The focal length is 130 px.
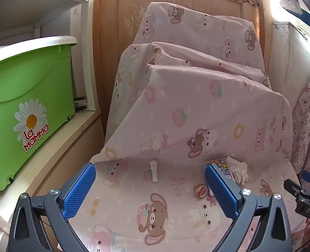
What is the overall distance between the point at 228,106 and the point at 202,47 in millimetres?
236

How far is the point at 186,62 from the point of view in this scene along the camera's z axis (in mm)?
269

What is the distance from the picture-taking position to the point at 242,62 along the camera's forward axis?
31.3cm

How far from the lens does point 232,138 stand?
24.2cm

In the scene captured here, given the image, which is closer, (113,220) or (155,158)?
(113,220)

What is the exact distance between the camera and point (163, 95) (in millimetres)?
211

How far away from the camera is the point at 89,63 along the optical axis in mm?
348

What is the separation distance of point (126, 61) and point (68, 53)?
19.0 centimetres

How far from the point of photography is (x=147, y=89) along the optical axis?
208 millimetres

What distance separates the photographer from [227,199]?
0.211 feet

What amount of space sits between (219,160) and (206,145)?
0.045m

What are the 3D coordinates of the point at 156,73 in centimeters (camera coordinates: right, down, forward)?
(0.4, -8.9, 20.9)

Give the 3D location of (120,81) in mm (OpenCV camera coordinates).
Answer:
(-89, -116, 324)

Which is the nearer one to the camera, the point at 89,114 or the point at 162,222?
the point at 162,222

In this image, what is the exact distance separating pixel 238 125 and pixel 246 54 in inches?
10.72

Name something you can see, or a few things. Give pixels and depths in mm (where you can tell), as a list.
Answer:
- wooden door [116,47]: 475 mm
- tissue [240,171]: 231 mm
- pink bear-print seat [155,213]: 185 mm
- green lidded bin [22,102]
- crumpled red-and-white wrapper [200,189]: 225 mm
- small white tube [153,171]: 259 mm

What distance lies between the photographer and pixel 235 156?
264 mm

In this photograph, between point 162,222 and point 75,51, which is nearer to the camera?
point 162,222
